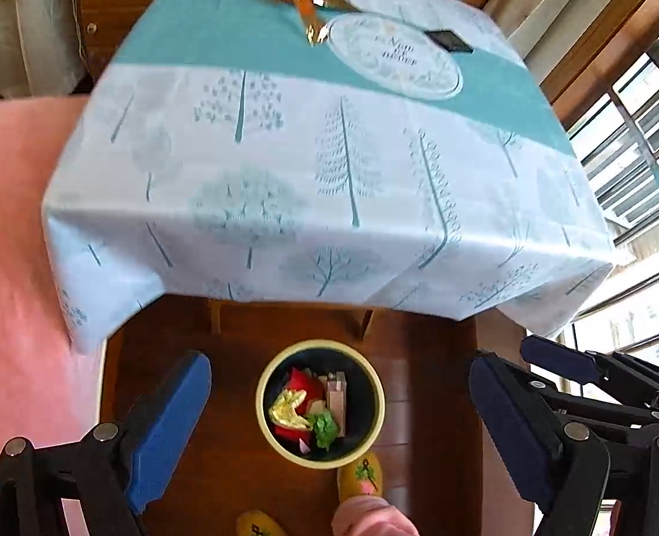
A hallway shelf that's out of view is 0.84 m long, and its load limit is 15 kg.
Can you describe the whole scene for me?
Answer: A table draped with a white and teal cloth printed with trees stands in a room, with a pink-covered surface to its left and bright windows to its right. Below it, a round dark container with a pale rim holds crumpled red, yellow and green items and sits on a dark reddish-brown floor. Someone's yellow slippers show at the bottom, between two gripper fingers with blue pads.
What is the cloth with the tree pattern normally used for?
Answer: Covering and protecting a table
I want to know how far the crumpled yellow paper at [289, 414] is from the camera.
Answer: 64.5 cm
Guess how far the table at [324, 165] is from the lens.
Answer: 28.7 cm
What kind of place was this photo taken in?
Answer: Indoors, in a room of a home
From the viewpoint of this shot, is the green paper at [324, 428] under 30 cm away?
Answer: Nope
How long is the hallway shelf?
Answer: The hallway shelf is 0.84 m long.
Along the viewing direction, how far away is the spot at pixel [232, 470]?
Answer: 71.0 cm
